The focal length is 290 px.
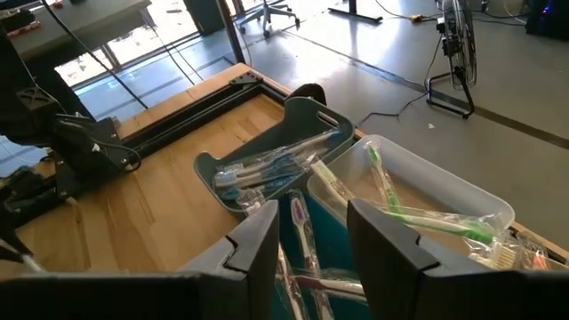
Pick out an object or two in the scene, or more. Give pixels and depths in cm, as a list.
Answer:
- grey bin (267,169): 41.9 cm
- white bin (427,200): 35.5 cm

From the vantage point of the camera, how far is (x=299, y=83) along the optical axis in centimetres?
234.0

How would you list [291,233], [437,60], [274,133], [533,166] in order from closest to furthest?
[291,233]
[274,133]
[533,166]
[437,60]

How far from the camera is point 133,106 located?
256.6 cm

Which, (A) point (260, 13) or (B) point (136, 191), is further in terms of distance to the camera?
(A) point (260, 13)

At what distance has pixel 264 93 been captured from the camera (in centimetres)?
63.0

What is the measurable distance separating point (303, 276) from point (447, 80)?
2064 mm

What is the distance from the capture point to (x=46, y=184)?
20.68 inches

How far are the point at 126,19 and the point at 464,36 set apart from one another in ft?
5.275

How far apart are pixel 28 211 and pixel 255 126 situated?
413 millimetres

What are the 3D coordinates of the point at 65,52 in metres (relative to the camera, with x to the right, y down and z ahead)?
(-0.627, -0.301, 0.793)

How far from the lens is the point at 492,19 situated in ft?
8.122

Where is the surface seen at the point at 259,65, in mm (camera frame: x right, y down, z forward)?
(-289, -887, 2692)

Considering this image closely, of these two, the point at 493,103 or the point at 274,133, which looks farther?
the point at 493,103

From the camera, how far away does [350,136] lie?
370mm

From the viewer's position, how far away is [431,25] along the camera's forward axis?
2.594m

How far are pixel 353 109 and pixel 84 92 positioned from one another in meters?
2.881

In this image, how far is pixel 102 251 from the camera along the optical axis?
0.415m
